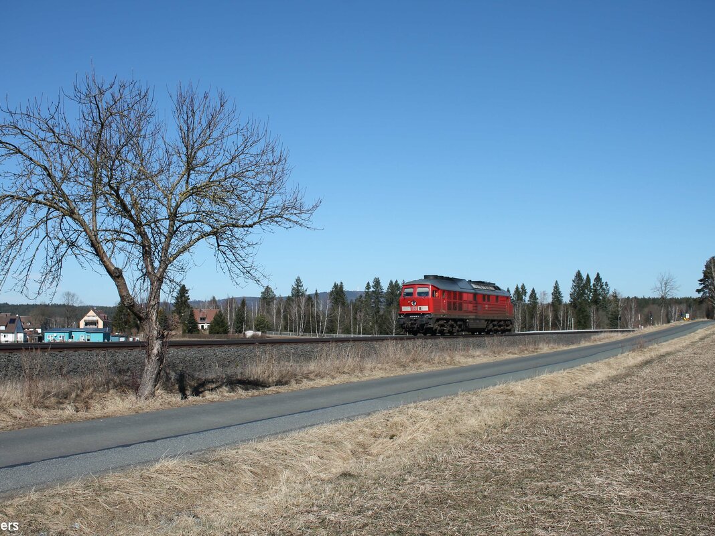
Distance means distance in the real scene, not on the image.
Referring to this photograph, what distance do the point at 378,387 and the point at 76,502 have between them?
1034 centimetres

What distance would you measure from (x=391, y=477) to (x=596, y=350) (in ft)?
95.9

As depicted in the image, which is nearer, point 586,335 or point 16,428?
point 16,428

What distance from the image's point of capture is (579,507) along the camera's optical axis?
5.17m

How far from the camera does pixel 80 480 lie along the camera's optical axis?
624cm

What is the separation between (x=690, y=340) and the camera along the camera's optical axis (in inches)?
1532

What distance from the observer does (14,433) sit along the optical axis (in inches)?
355

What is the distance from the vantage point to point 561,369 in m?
20.8

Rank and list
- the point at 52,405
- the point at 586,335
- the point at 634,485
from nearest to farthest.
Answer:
the point at 634,485 → the point at 52,405 → the point at 586,335

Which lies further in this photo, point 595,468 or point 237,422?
point 237,422

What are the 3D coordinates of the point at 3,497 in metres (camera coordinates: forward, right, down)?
(5.78, -3.45, 2.24)

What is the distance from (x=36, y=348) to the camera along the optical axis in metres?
15.3

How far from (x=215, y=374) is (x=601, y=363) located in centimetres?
1415

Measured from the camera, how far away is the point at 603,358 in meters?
26.4

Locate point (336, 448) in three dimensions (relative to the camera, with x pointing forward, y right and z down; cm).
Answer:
(829, -29, 251)

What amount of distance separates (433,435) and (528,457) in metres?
2.00

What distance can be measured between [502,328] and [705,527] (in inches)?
1657

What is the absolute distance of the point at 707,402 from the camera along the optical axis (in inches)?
438

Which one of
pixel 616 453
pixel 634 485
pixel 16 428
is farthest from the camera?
pixel 16 428

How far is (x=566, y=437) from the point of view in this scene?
26.9 feet

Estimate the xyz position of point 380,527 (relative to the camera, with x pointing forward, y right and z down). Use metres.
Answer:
(4.79, 0.19, 2.08)

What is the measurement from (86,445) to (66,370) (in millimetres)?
6316

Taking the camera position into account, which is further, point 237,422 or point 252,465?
point 237,422
